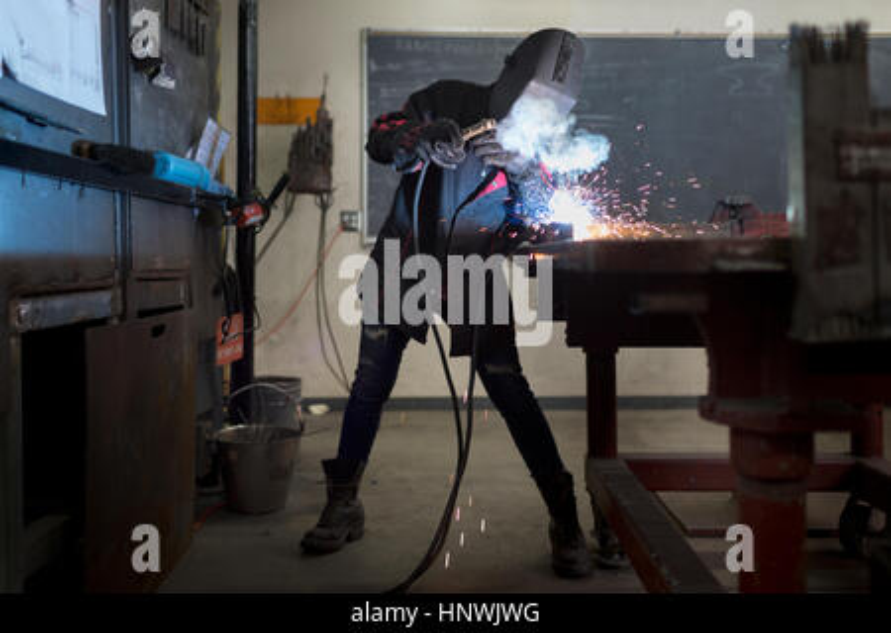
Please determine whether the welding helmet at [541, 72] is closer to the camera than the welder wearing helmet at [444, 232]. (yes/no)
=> Yes.
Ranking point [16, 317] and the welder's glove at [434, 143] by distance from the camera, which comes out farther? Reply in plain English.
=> Comparing how far point [16, 317] and the welder's glove at [434, 143] are from the camera, the farther is the welder's glove at [434, 143].
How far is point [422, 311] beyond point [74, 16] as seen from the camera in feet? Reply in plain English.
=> Point [422, 311] is farther from the camera than point [74, 16] by 2.0 feet.
